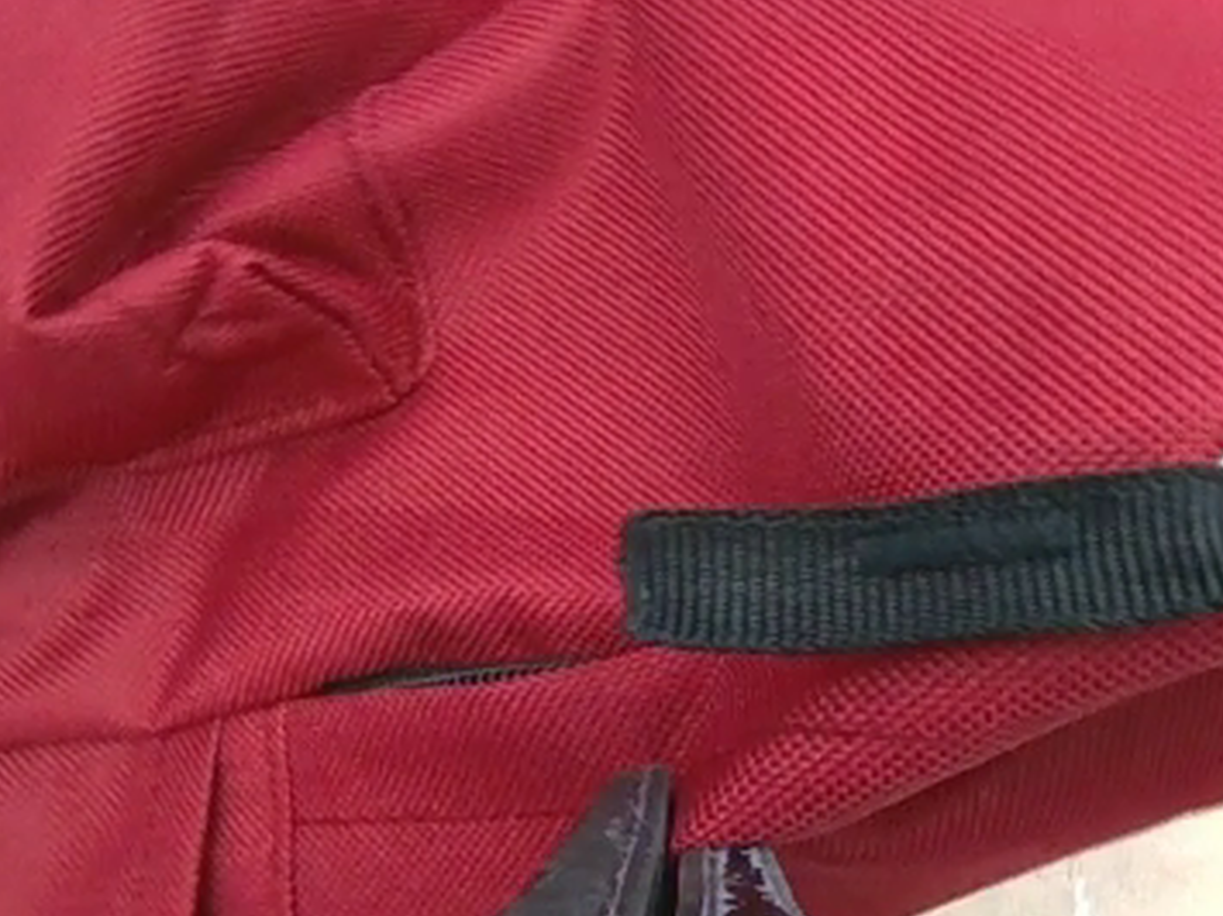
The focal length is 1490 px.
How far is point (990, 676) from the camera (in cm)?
13.8
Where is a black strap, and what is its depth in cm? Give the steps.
Position in the image: (1066, 556)
Edges: (935, 499), (948, 643)
Span in pixels = √((948 - 935)² + (643 - 499)²) = 145 px
Real span ≈ 1.3 cm
Distance = focal length · real span / span in pixels = 1490 · 1.3 / 145 = 13.4 cm
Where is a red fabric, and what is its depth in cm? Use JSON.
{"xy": [84, 187], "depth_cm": 17.0}
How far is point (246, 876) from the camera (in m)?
0.18
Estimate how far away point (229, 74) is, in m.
0.18
